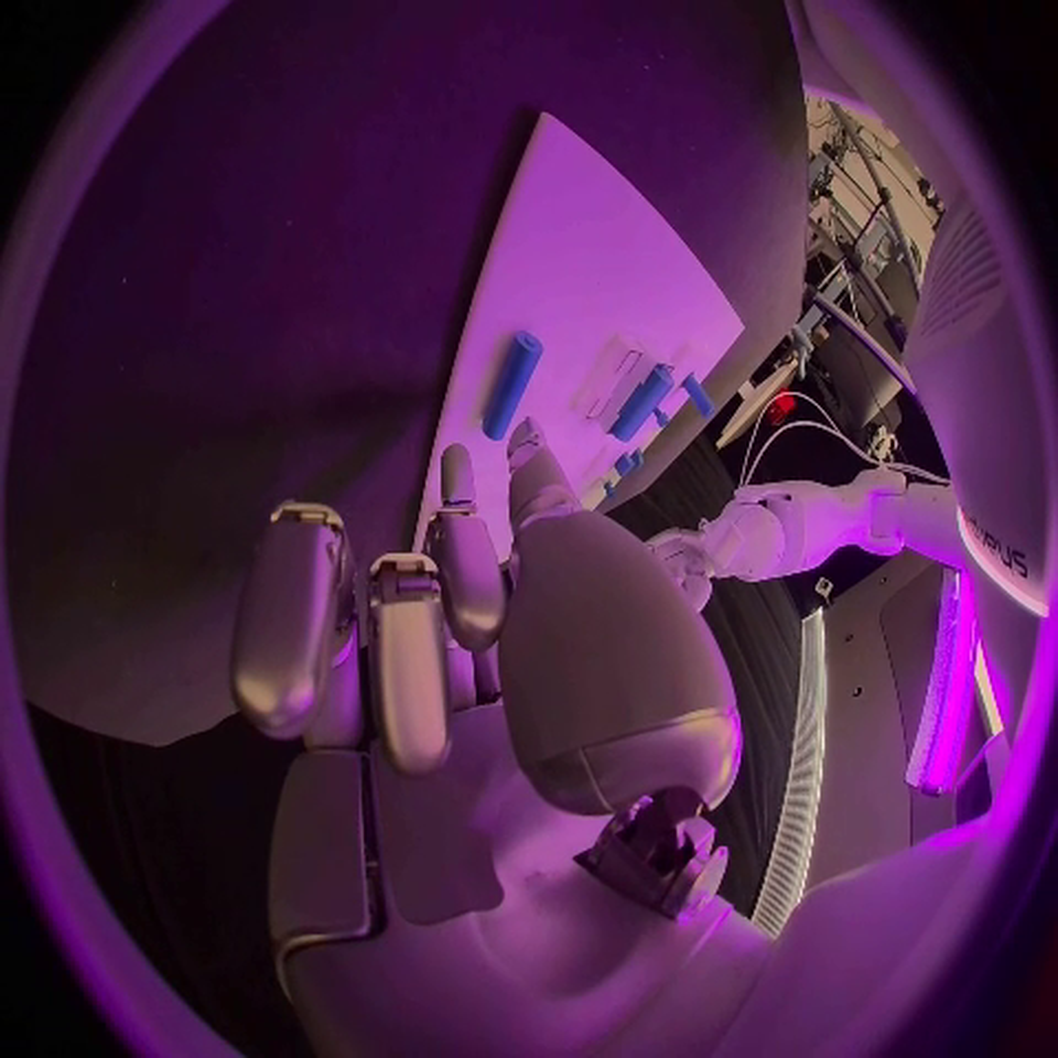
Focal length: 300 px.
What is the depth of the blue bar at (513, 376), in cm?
13.6
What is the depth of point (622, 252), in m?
0.121
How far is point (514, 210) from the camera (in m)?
0.082
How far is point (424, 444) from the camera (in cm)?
15.6
